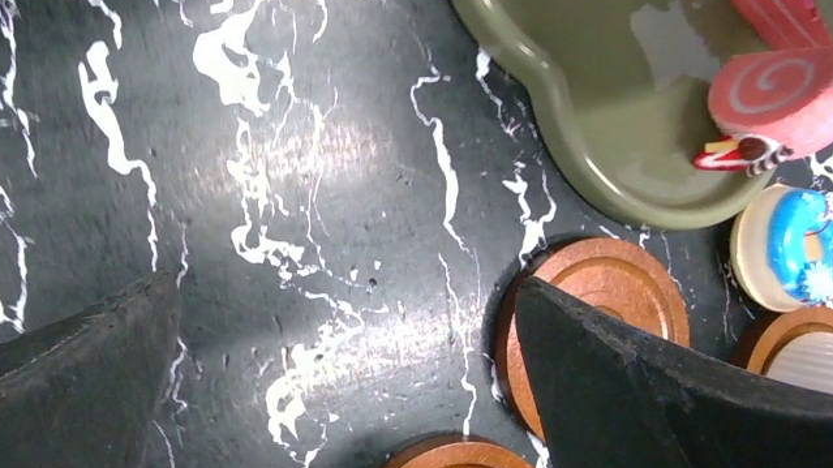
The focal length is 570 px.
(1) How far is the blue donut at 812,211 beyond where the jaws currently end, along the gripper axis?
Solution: 0.110 metres
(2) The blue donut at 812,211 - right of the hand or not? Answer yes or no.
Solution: yes
